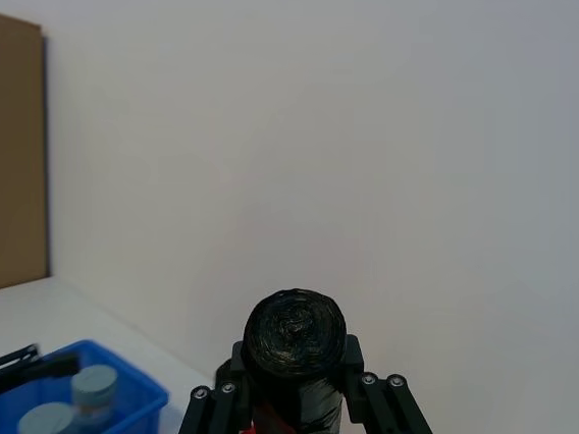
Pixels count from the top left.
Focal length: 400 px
dist the surface at <426, 223> to the brown board seen at <2, 150> = 77.3 centimetres
the surface at <528, 84> to the surface at <158, 253> straight line = 56.1 centimetres
measured depth of the brown board seen at <2, 150> = 74.9 centimetres
depth to the surface at <158, 253> = 66.8 centimetres
the surface at <91, 343> camera distance = 55.6 centimetres
farther item, the surface at <91, 419> vs the surface at <528, 84> = the surface at <91, 419>
the surface at <69, 361> depth from viewpoint = 28.0 centimetres
distance camera to the surface at <426, 223> = 41.5 centimetres
